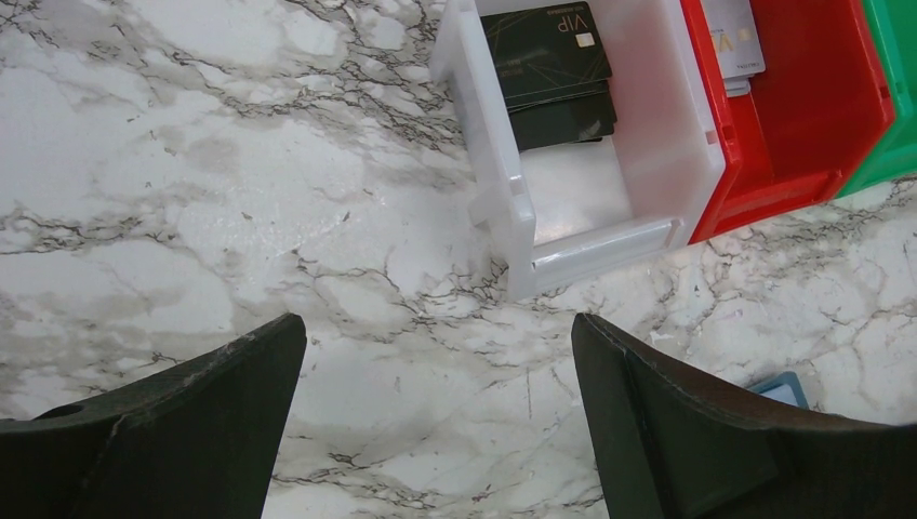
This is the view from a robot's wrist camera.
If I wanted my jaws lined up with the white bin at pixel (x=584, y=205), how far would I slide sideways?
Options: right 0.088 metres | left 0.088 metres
right 0.088 metres

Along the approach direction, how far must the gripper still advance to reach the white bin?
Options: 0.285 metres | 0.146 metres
0.146 metres

